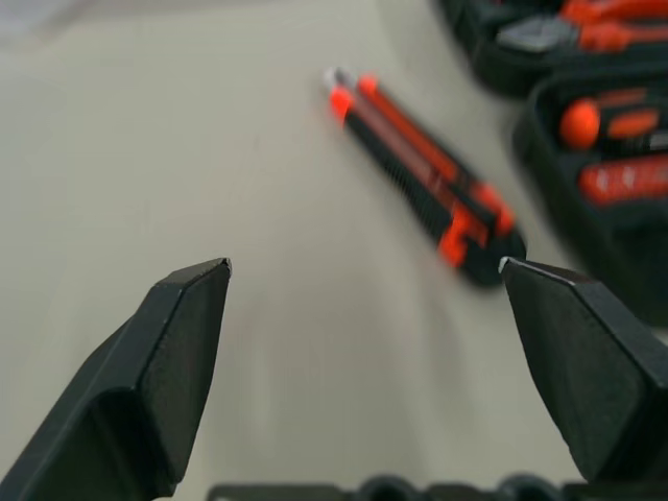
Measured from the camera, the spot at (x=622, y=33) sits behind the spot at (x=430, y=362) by 2.7 inches.
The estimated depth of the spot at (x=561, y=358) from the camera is 3.1 inches.
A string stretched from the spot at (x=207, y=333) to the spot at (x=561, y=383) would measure 2.8 inches.
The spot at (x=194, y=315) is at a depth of 3.1 inches.
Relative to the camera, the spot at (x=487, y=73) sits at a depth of 9.2 inches.
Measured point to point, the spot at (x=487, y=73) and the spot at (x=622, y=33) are 3.2 inches apart.
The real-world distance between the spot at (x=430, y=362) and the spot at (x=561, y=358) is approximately 3.6 inches.
